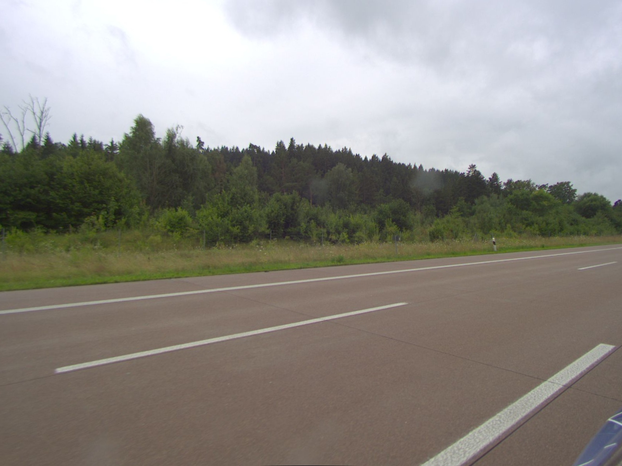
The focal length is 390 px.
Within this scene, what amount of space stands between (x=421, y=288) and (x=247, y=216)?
26.1 metres

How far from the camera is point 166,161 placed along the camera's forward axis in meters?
45.0

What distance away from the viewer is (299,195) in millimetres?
38665

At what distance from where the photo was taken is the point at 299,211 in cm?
3820

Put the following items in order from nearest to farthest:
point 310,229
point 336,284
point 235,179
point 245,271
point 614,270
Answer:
point 336,284 < point 245,271 < point 614,270 < point 310,229 < point 235,179

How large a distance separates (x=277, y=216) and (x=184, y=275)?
2493cm

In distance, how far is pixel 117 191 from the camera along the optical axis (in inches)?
1309

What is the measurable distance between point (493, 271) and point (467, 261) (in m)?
4.51

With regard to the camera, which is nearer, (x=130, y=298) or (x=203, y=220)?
(x=130, y=298)

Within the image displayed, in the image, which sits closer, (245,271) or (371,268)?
(245,271)

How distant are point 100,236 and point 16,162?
9.76 meters

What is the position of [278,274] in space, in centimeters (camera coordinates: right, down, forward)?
(-103, 126, 1215)

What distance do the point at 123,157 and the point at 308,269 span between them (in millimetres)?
41367

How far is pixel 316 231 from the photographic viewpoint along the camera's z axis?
3674cm

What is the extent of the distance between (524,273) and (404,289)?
19.8 ft

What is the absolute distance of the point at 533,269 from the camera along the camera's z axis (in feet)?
48.5

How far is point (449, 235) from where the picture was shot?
1939 inches

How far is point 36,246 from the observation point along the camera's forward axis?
25.1 meters

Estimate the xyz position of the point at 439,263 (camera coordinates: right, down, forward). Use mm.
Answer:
(5588, 1296, 16773)

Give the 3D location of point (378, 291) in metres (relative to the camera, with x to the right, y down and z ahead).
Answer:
(1.64, 1.35, 9.36)

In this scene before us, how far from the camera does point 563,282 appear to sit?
36.2ft

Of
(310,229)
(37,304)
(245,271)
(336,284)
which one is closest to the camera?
(37,304)

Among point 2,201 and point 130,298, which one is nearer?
point 130,298
